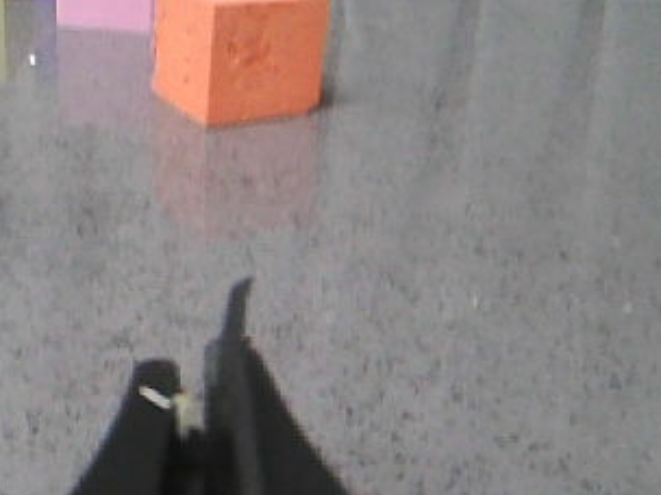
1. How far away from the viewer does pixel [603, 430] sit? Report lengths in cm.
I'd estimate 31.1 centimetres.
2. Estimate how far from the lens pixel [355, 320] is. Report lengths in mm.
Close to 351 millimetres.
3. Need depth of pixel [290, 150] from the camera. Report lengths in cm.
47.8 centimetres or so.
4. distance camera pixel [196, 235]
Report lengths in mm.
I'd estimate 395 millimetres.
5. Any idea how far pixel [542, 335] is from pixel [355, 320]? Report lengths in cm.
Best guess: 5.8 centimetres.
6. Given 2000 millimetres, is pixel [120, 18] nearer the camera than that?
Yes.
